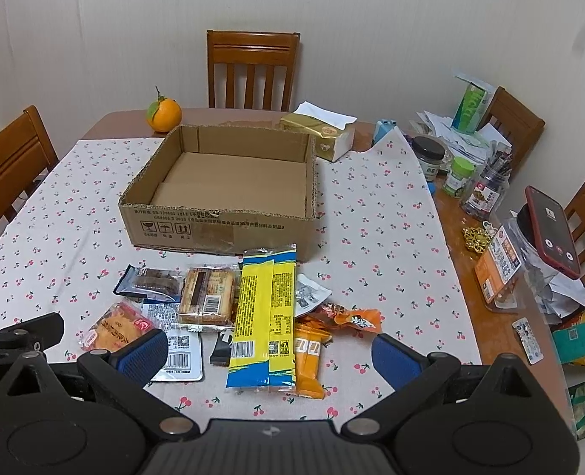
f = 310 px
Question: What distance is the surface at [44, 59] from the camera at?
Answer: 106.9 centimetres

Question: Assess if the surface at [104, 61] is at a larger distance from the camera than the surface at [165, 175]. Yes or no?
Answer: yes

Question: Please tell me the depth of the surface at [388, 86] as seen from the camera.
Answer: 131.3 centimetres

Question: Say the depth of the surface at [53, 257].
Answer: 38.1 centimetres

Question: Depth of the surface at [49, 418] from the viewer?
Answer: 4.3 centimetres

